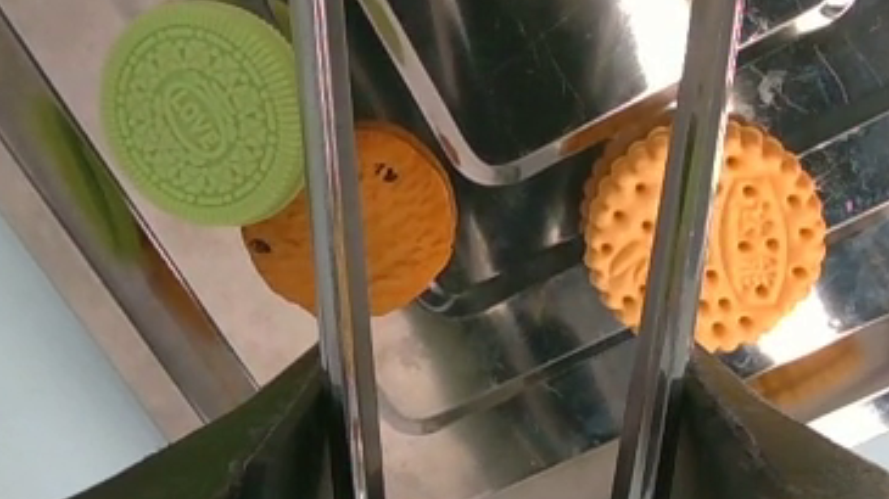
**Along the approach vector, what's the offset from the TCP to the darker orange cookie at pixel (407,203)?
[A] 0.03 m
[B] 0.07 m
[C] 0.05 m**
[C]

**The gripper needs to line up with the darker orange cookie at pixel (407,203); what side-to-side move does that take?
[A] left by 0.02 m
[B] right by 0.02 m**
[A]

